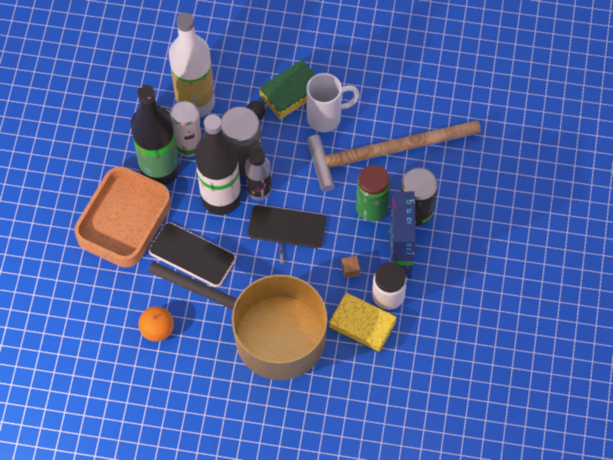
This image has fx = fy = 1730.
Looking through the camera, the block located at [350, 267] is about 3.19m away.
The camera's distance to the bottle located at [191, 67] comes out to 3.18m.
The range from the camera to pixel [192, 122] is 3.20m.
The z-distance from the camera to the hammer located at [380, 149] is 3.30m.
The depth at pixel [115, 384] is 3.13m.
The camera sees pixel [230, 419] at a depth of 3.10m.
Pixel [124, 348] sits 3.16m from the camera.
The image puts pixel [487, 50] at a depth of 3.42m.
